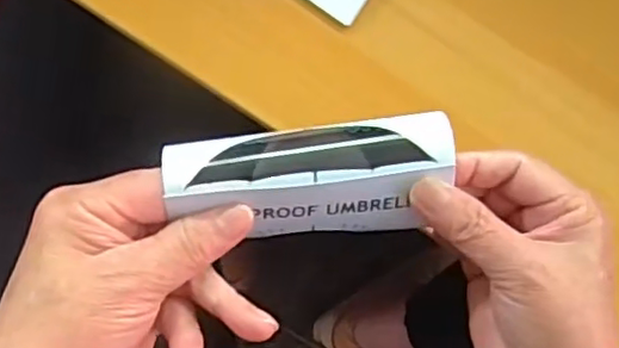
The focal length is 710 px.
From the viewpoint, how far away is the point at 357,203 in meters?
0.295

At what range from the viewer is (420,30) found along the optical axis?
0.386m

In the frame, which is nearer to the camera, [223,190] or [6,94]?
[223,190]

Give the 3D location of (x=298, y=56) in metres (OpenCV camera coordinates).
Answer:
(-0.006, -0.061, 0.368)

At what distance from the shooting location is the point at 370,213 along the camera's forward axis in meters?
0.300

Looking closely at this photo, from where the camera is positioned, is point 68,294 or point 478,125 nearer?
point 68,294

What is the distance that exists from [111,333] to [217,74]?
151 mm

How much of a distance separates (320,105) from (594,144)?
0.159 metres

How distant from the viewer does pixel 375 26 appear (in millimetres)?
381

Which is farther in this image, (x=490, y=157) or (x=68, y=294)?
(x=490, y=157)

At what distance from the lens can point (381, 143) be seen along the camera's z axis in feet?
0.949

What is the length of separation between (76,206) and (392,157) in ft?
0.413

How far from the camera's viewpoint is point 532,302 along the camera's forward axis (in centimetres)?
28.0

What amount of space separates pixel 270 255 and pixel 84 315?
2.138 feet

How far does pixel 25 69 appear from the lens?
47.7cm

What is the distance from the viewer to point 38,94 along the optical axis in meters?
0.483

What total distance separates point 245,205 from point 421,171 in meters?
0.073

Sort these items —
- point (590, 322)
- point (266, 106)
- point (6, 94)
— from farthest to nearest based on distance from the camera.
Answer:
point (6, 94)
point (266, 106)
point (590, 322)

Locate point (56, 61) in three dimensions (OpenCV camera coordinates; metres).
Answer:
(-0.172, -0.077, 0.484)

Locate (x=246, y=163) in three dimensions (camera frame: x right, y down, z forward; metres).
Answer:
(-0.025, -0.004, 0.282)

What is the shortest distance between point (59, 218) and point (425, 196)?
5.67 inches

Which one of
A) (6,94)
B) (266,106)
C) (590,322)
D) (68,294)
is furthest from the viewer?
(6,94)

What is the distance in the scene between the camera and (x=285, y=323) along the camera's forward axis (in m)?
0.903
